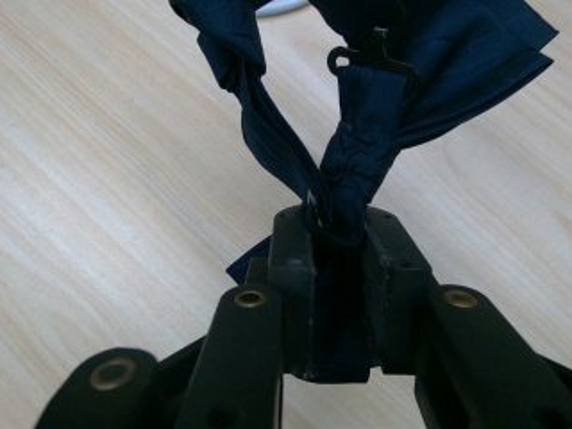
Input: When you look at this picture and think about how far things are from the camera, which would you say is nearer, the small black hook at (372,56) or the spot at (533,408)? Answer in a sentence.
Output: The small black hook at (372,56) and the spot at (533,408) differ in depth, and the closer of them is the spot at (533,408).
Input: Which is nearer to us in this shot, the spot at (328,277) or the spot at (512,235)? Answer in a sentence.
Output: Looking at the spot at (328,277) and the spot at (512,235), the camera sits closer to the spot at (328,277).
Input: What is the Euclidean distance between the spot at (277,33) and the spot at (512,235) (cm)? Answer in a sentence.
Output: The Euclidean distance from the spot at (277,33) to the spot at (512,235) measures 15.4 centimetres.
